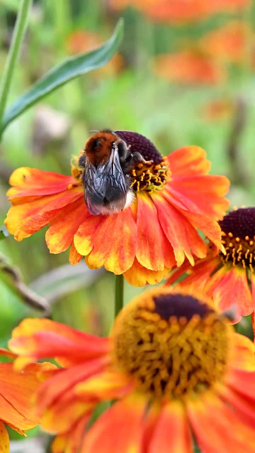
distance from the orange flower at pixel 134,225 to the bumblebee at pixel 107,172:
1.0 centimeters
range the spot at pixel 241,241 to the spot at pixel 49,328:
5.3 centimeters
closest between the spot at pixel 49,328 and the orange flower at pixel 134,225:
the spot at pixel 49,328
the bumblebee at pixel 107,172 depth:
15.7 centimeters
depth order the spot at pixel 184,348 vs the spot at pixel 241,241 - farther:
the spot at pixel 241,241
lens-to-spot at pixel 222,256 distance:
16.6 centimeters
